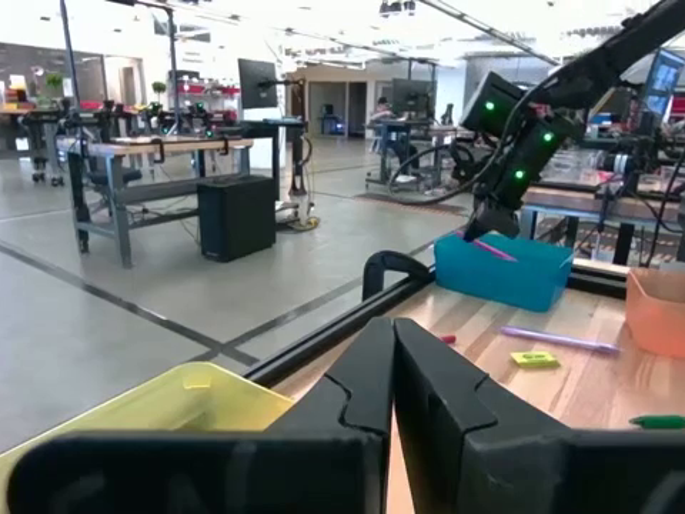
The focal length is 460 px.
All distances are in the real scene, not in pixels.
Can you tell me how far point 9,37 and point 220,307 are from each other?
158.10 inches

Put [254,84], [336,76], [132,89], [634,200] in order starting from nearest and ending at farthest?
[634,200]
[254,84]
[132,89]
[336,76]

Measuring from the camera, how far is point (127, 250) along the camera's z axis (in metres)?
3.396

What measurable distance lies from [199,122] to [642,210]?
347.0 centimetres

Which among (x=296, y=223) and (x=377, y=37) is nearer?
(x=296, y=223)

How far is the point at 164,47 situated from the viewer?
487.4cm

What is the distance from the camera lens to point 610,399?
1.397 feet

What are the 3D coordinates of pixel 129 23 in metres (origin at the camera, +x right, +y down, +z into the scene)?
(-2.140, -2.346, 4.700)

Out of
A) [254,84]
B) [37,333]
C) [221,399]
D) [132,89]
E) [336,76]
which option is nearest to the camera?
[221,399]

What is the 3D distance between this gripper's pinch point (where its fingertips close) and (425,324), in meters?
0.477

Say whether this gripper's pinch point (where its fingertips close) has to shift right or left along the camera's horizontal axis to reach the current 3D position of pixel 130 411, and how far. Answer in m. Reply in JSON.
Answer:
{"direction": "left", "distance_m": 0.158}

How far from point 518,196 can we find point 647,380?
0.266 meters

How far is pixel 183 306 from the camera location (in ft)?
8.981

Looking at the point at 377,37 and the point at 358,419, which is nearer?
the point at 358,419

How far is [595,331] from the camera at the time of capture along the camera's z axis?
56.6 centimetres

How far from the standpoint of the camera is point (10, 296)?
280.5 cm

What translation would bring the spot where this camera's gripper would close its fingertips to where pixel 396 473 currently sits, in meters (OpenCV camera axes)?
(0.025, 0.136, 0.222)

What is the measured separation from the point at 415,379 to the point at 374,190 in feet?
19.524

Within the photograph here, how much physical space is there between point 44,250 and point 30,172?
8.098 ft

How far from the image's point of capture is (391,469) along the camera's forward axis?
336 mm

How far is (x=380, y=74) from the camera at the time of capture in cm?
537.2

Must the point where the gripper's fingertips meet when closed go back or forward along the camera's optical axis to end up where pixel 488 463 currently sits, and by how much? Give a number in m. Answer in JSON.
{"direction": "back", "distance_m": 0.059}

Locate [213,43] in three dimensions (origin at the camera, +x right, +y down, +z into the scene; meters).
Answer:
(-1.338, -2.220, 4.849)

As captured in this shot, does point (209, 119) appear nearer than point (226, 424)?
No

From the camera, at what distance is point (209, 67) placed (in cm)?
491.4

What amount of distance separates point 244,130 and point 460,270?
3.598 m

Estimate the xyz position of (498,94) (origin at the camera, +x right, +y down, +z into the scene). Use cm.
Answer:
(20.2, -20.9, 58.9)
